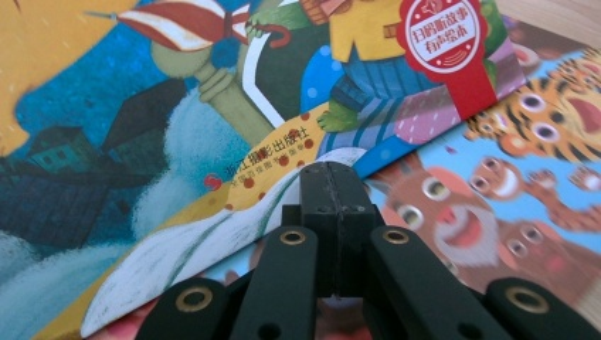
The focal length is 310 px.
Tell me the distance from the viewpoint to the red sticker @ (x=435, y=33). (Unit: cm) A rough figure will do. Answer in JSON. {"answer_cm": 12}
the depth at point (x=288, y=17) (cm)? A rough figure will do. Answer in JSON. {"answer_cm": 11}
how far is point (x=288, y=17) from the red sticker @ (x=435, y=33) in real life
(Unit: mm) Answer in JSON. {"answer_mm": 57}
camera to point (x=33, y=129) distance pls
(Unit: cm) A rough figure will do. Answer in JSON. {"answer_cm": 10}
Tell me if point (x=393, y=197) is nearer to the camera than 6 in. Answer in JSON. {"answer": true}
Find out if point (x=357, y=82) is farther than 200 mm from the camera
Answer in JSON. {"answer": false}
